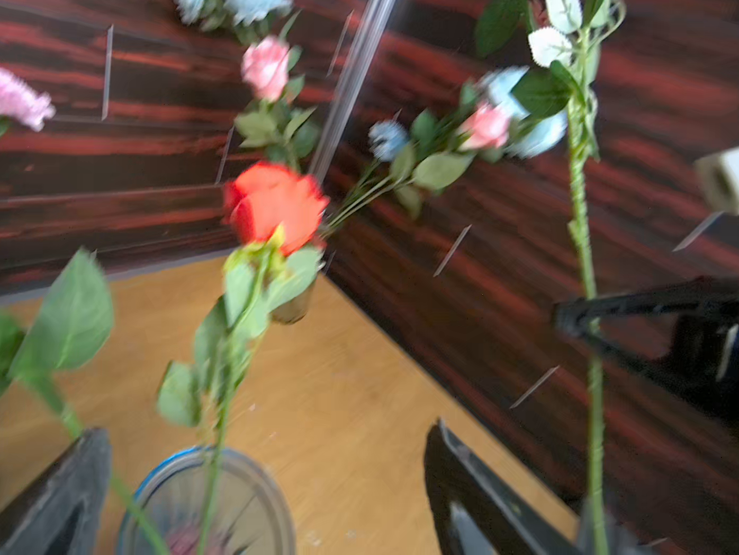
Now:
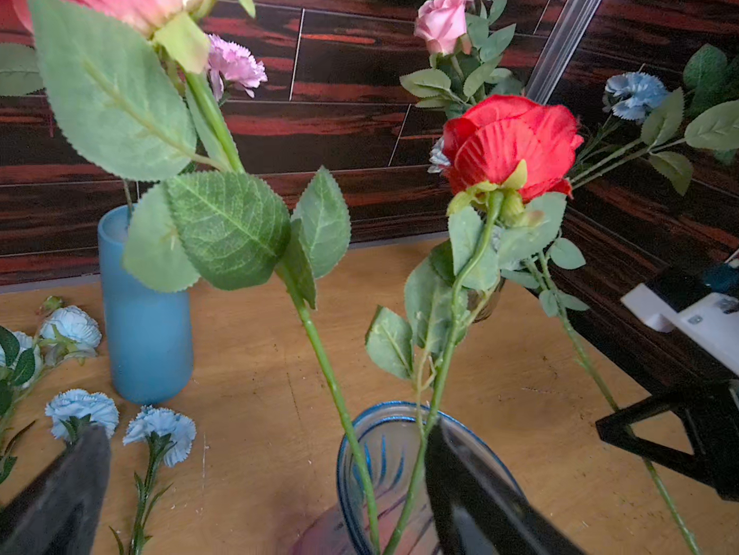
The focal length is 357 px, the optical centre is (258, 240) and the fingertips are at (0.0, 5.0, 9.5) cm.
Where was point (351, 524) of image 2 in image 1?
out of view
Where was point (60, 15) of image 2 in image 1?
out of view
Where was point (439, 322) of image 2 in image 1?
[222, 368]
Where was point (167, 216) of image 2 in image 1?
out of view
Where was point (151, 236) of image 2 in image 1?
out of view
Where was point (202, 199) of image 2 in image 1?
out of view
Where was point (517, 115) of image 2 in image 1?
[275, 184]
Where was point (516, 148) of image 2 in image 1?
[276, 213]
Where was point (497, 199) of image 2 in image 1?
[265, 254]
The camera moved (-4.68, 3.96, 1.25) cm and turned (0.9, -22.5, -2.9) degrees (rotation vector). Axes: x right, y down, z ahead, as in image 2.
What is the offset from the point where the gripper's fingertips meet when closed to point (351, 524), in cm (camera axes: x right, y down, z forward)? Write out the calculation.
Match in image 1: out of view, so can't triangulate
Estimated depth: about 18.9 cm
Right of the camera: about 4.9 cm
Down from the camera: about 14.1 cm
Offset = (right, down, depth) - fingertips = (4.9, 14.1, 18.9) - (0.0, 5.0, 9.5) = (4.9, 9.1, 9.4) cm
Between the fingers? no
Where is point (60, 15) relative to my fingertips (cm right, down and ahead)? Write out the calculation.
Match in image 1: out of view, so can't triangulate
Estimated depth: about 9.4 cm
Right of the camera: about -5.3 cm
Down from the camera: about -5.6 cm
Offset = (right, down, depth) - fingertips = (-5.3, -5.6, 9.4) - (0.0, 5.0, 9.5) = (-5.3, -10.6, -0.1) cm
Between the fingers? no
